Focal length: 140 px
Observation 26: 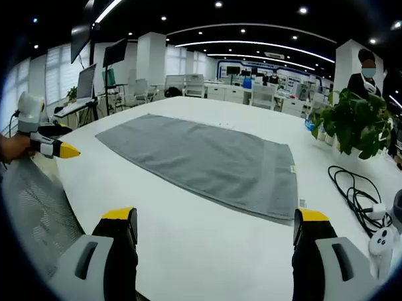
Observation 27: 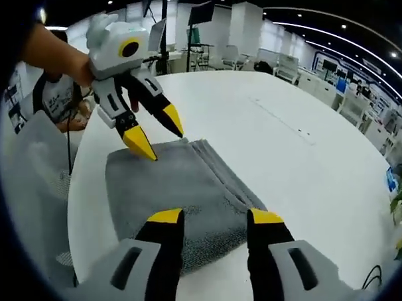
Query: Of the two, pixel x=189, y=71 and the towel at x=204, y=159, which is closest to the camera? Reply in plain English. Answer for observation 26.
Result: The towel at x=204, y=159 is closest.
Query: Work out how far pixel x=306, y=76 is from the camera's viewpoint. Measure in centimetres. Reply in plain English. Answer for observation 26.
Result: Roughly 456.2 cm from the viewpoint.
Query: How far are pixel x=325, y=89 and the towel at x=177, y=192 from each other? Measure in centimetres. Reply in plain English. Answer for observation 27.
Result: Close to 267.1 cm.
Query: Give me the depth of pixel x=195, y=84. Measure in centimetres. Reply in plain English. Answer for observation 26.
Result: Its depth is about 287.4 cm.
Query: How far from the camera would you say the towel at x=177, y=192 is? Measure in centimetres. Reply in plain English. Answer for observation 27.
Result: Looks like 19.5 cm.
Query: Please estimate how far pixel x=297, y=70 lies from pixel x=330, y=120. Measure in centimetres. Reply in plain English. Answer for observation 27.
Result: Somewhere around 226.6 cm.
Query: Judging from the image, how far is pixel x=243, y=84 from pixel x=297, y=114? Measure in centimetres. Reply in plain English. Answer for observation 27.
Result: Approximately 31.4 cm.
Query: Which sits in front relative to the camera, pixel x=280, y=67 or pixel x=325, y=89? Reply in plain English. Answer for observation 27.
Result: Pixel x=325, y=89 sits closer.
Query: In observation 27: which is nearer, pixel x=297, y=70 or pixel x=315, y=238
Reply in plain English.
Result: Pixel x=315, y=238.
